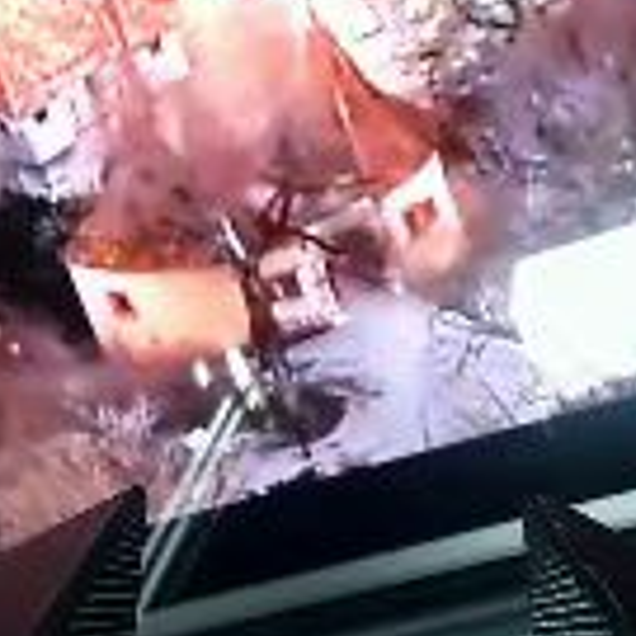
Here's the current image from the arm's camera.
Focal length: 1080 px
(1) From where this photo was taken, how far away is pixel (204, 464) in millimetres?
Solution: 393 millimeters.
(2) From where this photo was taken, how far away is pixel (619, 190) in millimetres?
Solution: 356 millimeters.
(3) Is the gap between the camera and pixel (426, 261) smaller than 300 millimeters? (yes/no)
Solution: No.
